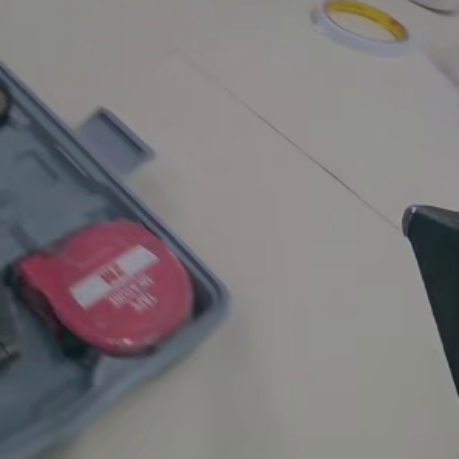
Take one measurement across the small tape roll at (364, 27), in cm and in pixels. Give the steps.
Real span ~ 9.0 cm
Endpoints: (316, 11), (409, 42)
Span in pixels = sqrt((409 - 316)**2 + (42 - 11)**2) = 98 px
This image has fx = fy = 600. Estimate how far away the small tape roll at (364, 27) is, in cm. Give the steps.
Distance from the camera = focal length * real span / span in pixels = 600 * 9.0 / 98 = 55.1 cm
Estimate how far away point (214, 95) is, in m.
0.396
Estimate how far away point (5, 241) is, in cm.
24.6
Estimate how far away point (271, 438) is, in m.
0.227
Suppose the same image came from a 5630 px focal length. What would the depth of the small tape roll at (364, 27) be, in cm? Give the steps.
Distance from the camera = focal length * real span / span in pixels = 5630 * 9.0 / 98 = 517.0 cm
